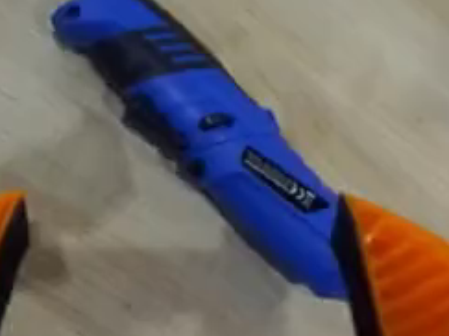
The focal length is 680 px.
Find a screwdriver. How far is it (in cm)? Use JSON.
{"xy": [206, 141], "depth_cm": 30.8}
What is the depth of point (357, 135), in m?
0.39
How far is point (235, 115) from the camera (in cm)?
31.4
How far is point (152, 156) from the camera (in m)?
0.35
